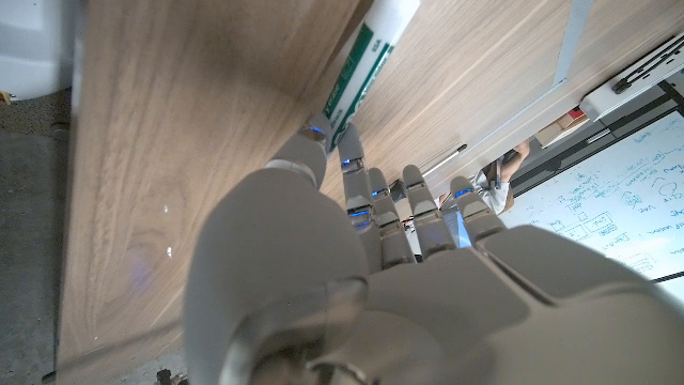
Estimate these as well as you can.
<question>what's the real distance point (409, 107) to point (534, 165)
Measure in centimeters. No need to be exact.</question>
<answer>about 206 centimeters</answer>
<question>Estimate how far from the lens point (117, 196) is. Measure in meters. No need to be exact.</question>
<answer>about 0.14 meters</answer>
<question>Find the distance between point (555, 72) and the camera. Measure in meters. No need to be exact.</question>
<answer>about 0.29 meters</answer>
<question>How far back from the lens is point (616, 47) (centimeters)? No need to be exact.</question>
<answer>about 32 centimeters</answer>
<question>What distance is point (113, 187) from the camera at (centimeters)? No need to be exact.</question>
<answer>about 14 centimeters</answer>
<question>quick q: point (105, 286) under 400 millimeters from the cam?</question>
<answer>yes</answer>
